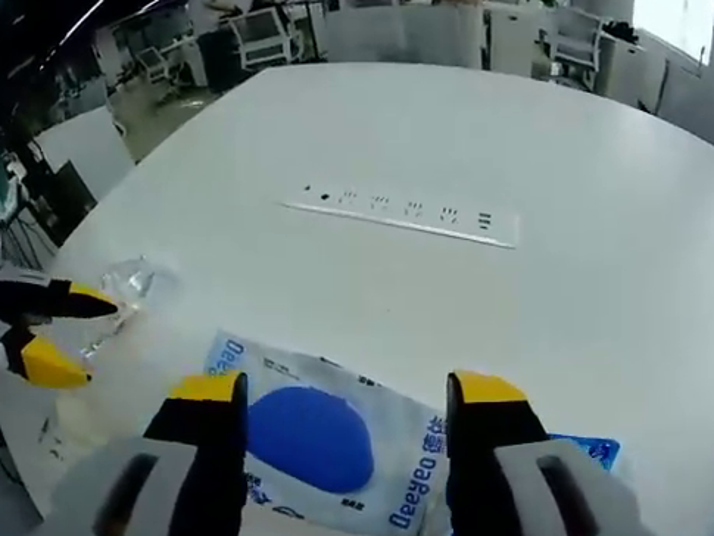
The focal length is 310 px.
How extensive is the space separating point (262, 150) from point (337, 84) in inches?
12.01

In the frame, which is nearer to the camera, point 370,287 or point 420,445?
point 420,445

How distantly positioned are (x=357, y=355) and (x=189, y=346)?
0.168 m

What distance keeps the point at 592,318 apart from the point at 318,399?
0.263 metres

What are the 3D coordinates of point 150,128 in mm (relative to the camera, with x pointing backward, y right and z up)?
(-2750, -2395, 1565)

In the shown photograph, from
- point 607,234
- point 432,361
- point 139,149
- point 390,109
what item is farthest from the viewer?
point 139,149

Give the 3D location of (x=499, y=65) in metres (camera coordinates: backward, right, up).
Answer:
(-2.122, 1.318, 1.758)

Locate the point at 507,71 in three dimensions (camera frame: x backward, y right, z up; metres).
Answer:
(-2.148, 1.399, 1.722)

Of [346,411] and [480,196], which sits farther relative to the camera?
[480,196]

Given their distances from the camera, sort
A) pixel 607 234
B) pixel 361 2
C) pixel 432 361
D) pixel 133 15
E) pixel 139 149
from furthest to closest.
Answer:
pixel 133 15 → pixel 139 149 → pixel 361 2 → pixel 607 234 → pixel 432 361

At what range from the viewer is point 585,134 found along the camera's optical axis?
1.389ft

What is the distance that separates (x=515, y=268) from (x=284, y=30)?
281.3cm

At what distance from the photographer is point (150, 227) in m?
0.399

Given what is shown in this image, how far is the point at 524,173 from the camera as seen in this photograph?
0.372 metres

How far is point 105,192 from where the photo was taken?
1.469 m

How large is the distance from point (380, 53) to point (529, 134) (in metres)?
0.620

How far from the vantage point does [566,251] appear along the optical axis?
288 millimetres

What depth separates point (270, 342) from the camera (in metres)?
0.272

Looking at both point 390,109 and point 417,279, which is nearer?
point 417,279

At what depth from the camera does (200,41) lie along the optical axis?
2.525 meters

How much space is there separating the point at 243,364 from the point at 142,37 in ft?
19.283

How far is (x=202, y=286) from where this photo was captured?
31.9 centimetres

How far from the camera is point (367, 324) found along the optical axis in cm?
27.3
